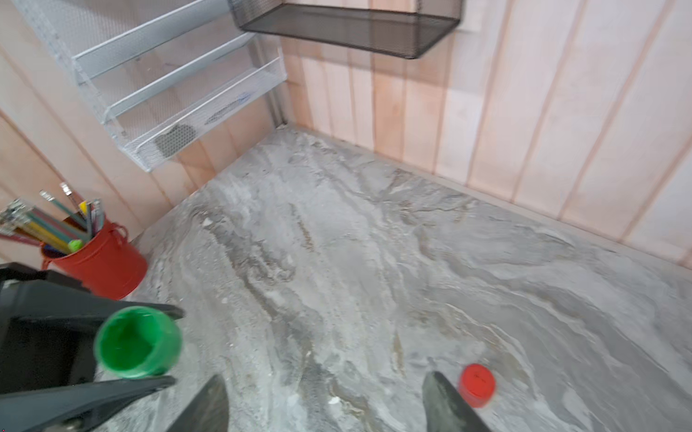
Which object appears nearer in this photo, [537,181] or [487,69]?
[487,69]

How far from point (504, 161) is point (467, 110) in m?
0.098

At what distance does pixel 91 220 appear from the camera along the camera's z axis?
1.497 feet

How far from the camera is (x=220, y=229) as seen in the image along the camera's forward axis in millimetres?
587

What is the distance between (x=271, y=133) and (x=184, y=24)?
0.969 feet

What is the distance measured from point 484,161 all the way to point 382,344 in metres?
0.334

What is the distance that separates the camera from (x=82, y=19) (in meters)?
0.466

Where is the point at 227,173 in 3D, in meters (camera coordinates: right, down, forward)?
(-0.273, -0.092, 0.699)

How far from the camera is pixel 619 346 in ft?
1.222

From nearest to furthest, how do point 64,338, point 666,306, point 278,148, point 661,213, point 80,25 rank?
point 64,338 → point 666,306 → point 661,213 → point 80,25 → point 278,148

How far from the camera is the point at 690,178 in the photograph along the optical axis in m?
0.382

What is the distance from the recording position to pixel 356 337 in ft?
1.375

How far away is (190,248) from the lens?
56.4 centimetres

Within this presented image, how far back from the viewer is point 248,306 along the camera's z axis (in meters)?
0.471

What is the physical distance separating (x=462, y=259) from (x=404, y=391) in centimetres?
19.4

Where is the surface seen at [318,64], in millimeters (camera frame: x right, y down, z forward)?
(-61, -293, 645)

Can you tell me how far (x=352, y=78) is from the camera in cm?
61.5

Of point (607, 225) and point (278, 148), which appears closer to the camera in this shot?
point (607, 225)

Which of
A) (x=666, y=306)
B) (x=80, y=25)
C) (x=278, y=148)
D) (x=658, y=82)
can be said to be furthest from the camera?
(x=278, y=148)

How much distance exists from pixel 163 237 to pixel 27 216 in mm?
209

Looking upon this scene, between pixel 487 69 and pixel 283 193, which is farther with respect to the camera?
pixel 283 193

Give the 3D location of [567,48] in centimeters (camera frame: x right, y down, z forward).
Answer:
(26.2, -18.6, 38.6)

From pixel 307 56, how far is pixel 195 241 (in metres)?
0.418
